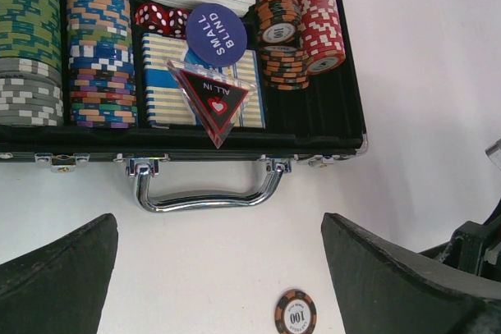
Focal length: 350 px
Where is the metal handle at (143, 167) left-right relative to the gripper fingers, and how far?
That's 0.048 metres to the left.
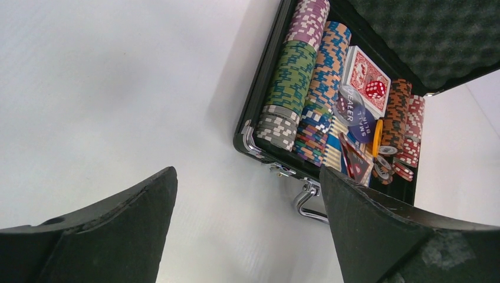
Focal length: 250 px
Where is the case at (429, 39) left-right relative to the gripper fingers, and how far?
That's 0.240 metres to the right.
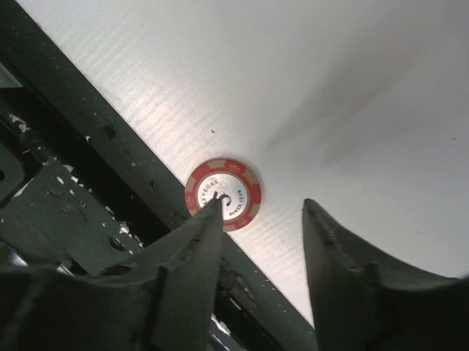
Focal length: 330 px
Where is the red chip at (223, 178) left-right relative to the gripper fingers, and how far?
That's 0.020 metres to the left.
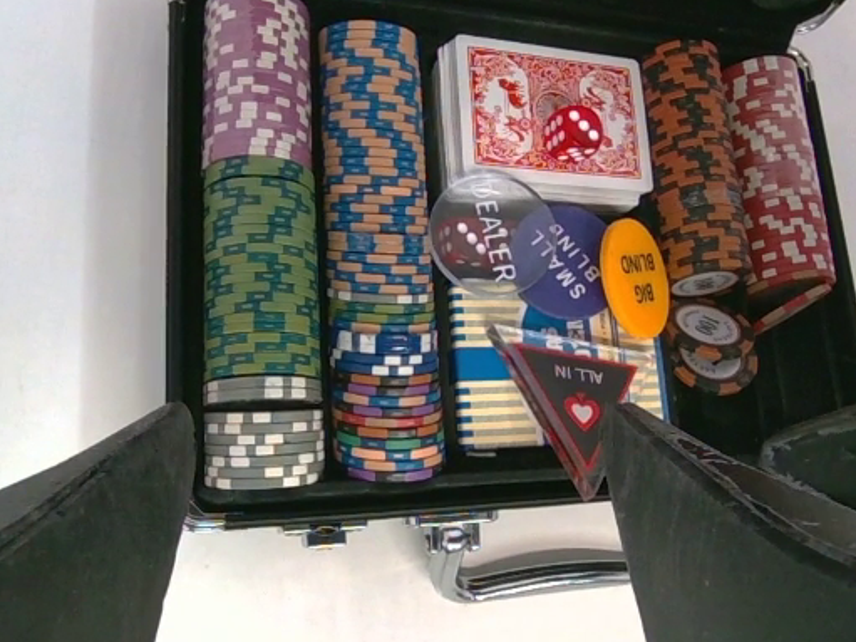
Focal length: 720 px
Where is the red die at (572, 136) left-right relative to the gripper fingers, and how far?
That's 0.069 metres to the right.
